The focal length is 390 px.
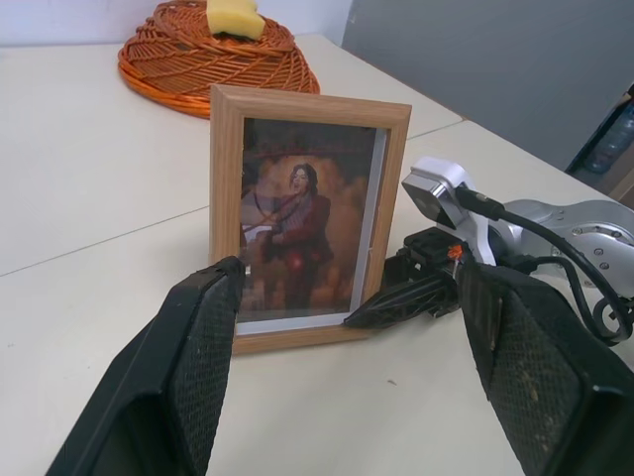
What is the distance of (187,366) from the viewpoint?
6.5 centimetres

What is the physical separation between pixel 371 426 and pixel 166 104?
42.0cm

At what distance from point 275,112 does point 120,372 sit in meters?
0.171

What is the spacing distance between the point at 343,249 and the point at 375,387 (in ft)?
0.304

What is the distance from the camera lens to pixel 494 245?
278mm

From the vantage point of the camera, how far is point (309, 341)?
0.262m

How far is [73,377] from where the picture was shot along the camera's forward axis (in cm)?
22.6

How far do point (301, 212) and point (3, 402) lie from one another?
0.195 metres

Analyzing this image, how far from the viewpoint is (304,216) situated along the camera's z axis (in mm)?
241

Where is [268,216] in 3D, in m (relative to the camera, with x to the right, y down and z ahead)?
(-0.029, -0.014, 0.233)

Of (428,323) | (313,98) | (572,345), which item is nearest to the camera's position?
(572,345)

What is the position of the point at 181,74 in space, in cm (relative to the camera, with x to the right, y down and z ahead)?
(-15.9, -19.4, 45.5)

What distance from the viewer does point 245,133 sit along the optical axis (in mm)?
208

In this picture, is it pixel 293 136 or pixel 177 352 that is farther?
pixel 293 136

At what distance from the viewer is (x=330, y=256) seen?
0.837 ft

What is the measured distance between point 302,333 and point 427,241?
11.0 centimetres

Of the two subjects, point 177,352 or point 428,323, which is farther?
point 428,323

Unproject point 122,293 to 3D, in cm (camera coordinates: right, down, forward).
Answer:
(-13.8, 3.7, 27.4)

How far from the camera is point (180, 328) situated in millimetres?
67

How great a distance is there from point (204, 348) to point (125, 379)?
0.051ft

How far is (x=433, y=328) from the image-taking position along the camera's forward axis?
0.987 feet

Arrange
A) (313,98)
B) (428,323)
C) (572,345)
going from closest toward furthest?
(572,345), (313,98), (428,323)

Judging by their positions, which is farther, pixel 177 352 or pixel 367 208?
pixel 367 208
